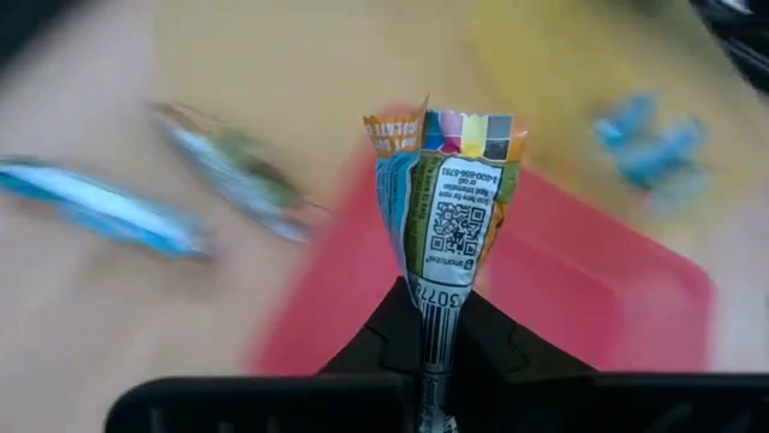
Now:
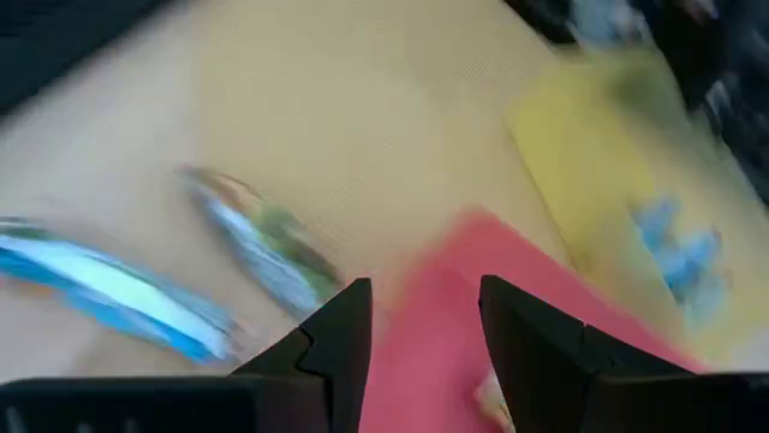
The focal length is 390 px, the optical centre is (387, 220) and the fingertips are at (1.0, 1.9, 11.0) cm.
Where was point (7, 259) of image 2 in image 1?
[10, 181]
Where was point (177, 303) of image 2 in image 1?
[148, 211]
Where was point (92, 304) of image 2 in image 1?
[80, 215]
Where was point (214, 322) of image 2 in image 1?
[184, 227]
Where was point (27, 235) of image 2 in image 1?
[20, 162]
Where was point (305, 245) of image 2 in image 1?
[259, 159]
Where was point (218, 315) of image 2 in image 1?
[188, 222]
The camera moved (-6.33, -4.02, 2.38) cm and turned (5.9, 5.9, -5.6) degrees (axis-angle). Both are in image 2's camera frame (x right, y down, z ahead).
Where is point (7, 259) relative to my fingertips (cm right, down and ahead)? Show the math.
In image 1: (10, 181)
Lens distortion: small
With the camera's turn undone = (10, 181) rotated by (-5.9, -5.9, 5.6) degrees = (-67, 177)
Shift in y = 177 - 259 = -82 px
Pixels from centre = 177 - 220 = -43 px
Depth = (focal length · move down - pixels from centre · move ahead) / shift = (390 · (-4.02) - (-43) · 2.38) / (-82) = (-1567.8 - (-102.34)) / (-82) = -1465.46 / (-82) = 17.9 cm
Right of the camera ≈ -17.7 cm
Down from the camera ≈ 1.8 cm
From the fingertips = (right, down, depth) - fingertips = (-17.7, 1.8, 17.9) - (1.0, 1.9, 11.0) = (-18.7, -0.1, 6.9) cm
Between the fingers? no
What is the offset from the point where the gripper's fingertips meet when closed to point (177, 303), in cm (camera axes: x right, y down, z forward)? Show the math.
In image 1: (148, 211)
Lens distortion: small
With the camera's turn undone = (148, 211) rotated by (-5.9, -5.9, 5.6) degrees = (89, 225)
Shift in x = 89 - 177 = -88 px
Pixels from centre = 89 - 387 = -298 px
Depth = (focal length · move right - pixels from centre · move ahead) / shift = (390 · (-6.33) - (-298) · 2.38) / (-88) = (-2468.7 - (-709.24)) / (-88) = -1759.46 / (-88) = 20.0 cm
Right of the camera = (x - centre x) · depth / focal length = (177 - 387) · 20.0 / 390 = -10.8 cm
Down from the camera = (y - centre y) · depth / focal length = (303 - 220) · 20.0 / 390 = 4.3 cm
From the fingertips = (right, down, depth) - fingertips = (-10.8, 4.3, 20.0) - (1.0, 1.9, 11.0) = (-11.8, 2.4, 9.0) cm
Between the fingers? no
